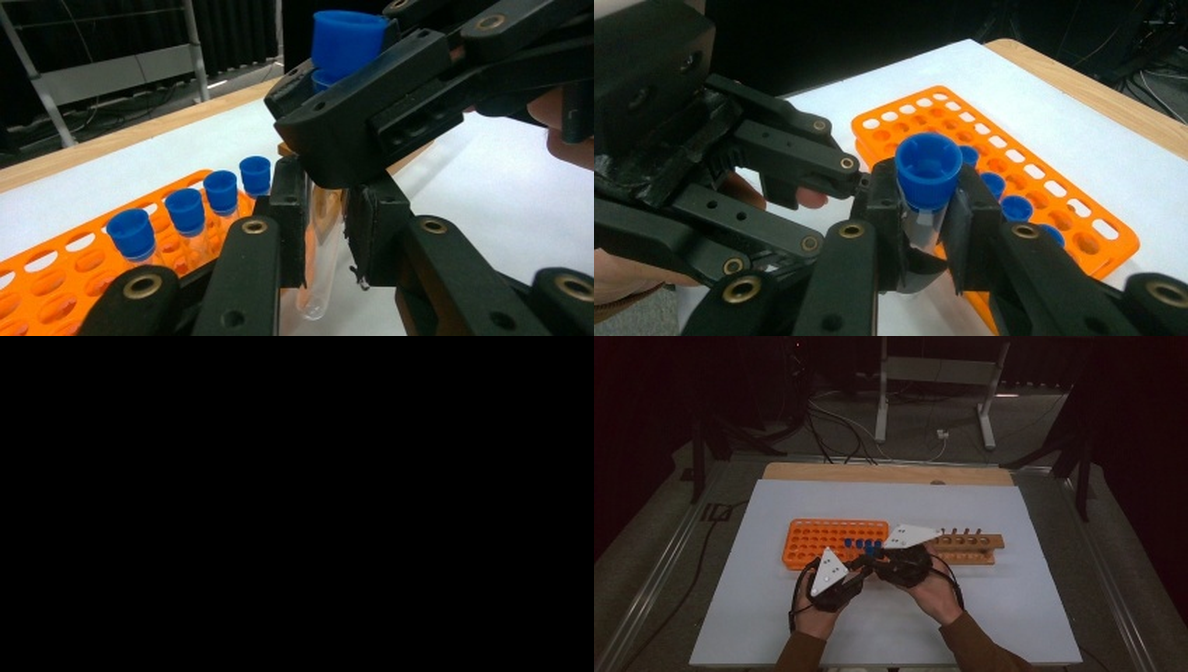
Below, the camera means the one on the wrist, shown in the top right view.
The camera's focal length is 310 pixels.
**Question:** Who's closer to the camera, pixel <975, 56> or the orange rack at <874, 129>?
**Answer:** the orange rack at <874, 129>

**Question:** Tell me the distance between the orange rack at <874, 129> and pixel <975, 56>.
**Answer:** around 284mm

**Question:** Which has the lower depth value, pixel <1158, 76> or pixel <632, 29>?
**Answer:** pixel <632, 29>

